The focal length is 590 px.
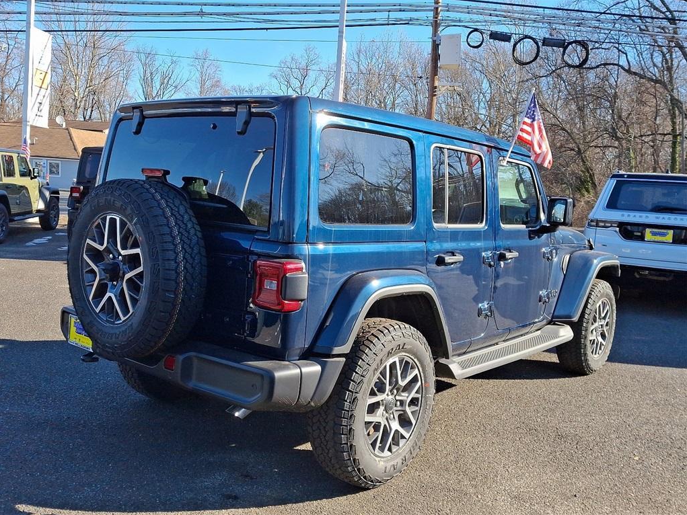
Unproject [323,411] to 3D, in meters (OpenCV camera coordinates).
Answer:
(-0.10, 0.79, 3.02)

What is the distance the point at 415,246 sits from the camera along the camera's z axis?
3414 mm

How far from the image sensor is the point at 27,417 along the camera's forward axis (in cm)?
382

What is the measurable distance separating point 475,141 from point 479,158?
0.13 metres

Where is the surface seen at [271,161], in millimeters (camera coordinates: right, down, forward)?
(-354, -472, 2887)

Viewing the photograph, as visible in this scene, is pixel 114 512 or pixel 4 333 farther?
pixel 4 333

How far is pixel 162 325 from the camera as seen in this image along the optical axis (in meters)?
2.76

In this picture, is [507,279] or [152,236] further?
[507,279]

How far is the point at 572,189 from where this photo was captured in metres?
24.6

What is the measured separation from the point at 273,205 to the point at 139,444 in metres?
1.81

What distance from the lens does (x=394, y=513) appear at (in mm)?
2961

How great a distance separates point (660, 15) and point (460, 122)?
10.2 m

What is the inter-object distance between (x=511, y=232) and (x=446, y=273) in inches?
37.8

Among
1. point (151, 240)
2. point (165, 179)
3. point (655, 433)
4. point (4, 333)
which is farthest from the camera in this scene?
point (4, 333)

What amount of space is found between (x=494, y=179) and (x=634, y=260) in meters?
4.44

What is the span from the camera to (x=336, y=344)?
9.45 ft

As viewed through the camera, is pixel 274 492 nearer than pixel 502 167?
Yes

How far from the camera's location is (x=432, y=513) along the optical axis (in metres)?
2.98

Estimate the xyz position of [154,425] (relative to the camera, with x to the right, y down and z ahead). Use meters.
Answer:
(-1.25, 1.11, 3.86)

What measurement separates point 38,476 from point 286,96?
2386 mm

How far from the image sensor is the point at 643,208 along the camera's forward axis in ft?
26.1

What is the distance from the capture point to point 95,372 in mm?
4710

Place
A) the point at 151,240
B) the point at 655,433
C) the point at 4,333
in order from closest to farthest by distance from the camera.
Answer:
1. the point at 151,240
2. the point at 655,433
3. the point at 4,333
